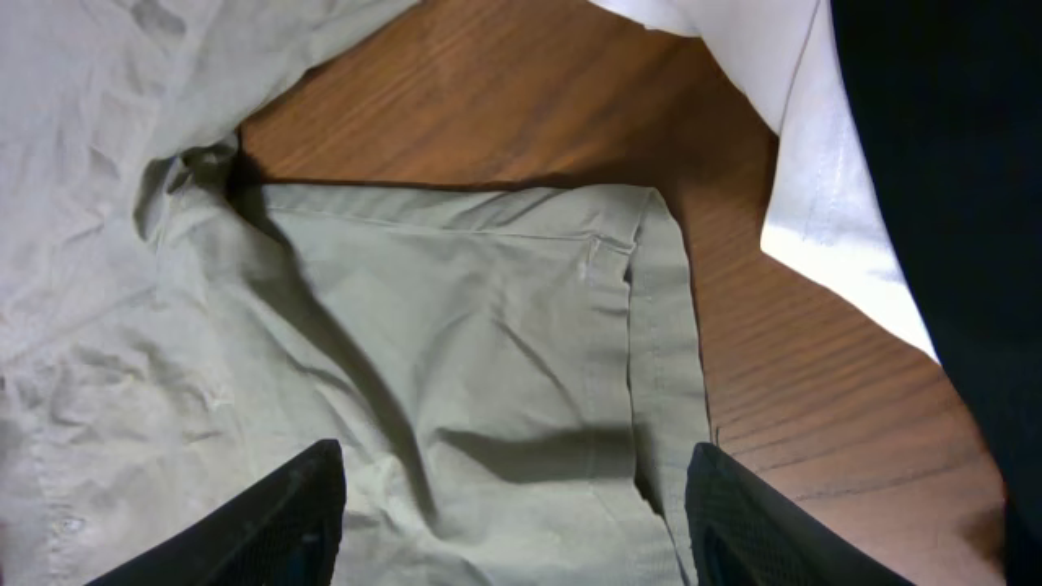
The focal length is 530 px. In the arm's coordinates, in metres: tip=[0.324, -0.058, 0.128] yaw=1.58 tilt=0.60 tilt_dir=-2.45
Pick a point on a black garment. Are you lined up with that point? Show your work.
Black garment: pixel (938, 57)
Where the gripper would land if lowered vertically: (647, 380)
Offset right in the picture ≈ 0.090 m
Offset up in the picture ≈ 0.104 m
Picture right, in the arm's axes = (cos(yaw), sin(yaw)) = (cos(1.58), sin(1.58)) = (-0.009, 1.000)
Picture up, in the arm's axes = (-sin(yaw), cos(yaw)) = (-1.000, -0.009)
Move = offset right · picture right + offset up · picture up = 0.090 · (-0.009, 1.000) + 0.104 · (-1.000, -0.009) = (-0.105, 0.089) m
New position = tip + move = (0.324, -0.058) + (-0.105, 0.089) = (0.219, 0.031) m
Length of the move = √((-0.105)² + 0.089²) = 0.138 m
Lined up (within 0.02 m)? 0.138 ≥ 0.02, so no
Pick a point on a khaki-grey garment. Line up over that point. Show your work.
Khaki-grey garment: pixel (443, 327)
Where the gripper would land if lowered vertically: (647, 380)
Offset right in the picture ≈ -0.101 m
Offset up in the picture ≈ 0.019 m
Picture right, in the arm's axes = (cos(yaw), sin(yaw)) = (cos(1.58), sin(1.58)) = (-0.009, 1.000)
Picture up, in the arm's axes = (-sin(yaw), cos(yaw)) = (-1.000, -0.009)
Move = offset right · picture right + offset up · picture up = -0.101 · (-0.009, 1.000) + 0.019 · (-1.000, -0.009) = (-0.018, -0.101) m
New position = tip + move = (0.324, -0.058) + (-0.018, -0.101) = (0.306, -0.159) m
Length of the move = √((-0.018)² + (-0.101)²) = 0.103 m
Lined up to begin with (within 0.02 m)? 0.103 ≥ 0.02, so no
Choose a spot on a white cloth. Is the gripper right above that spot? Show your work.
White cloth: pixel (769, 34)
Where the gripper would land if lowered vertically: (647, 380)
Offset right in the picture ≈ 0.046 m
Offset up in the picture ≈ 0.127 m
Picture right, in the arm's axes = (cos(yaw), sin(yaw)) = (cos(1.58), sin(1.58)) = (-0.009, 1.000)
Picture up, in the arm's axes = (-sin(yaw), cos(yaw)) = (-1.000, -0.009)
Move = offset right · picture right + offset up · picture up = 0.046 · (-0.009, 1.000) + 0.127 · (-1.000, -0.009) = (-0.127, 0.045) m
New position = tip + move = (0.324, -0.058) + (-0.127, 0.045) = (0.197, -0.013) m
Length of the move = √((-0.127)² + 0.045²) = 0.135 m
Lined up (within 0.02 m)? 0.135 ≥ 0.02, so no
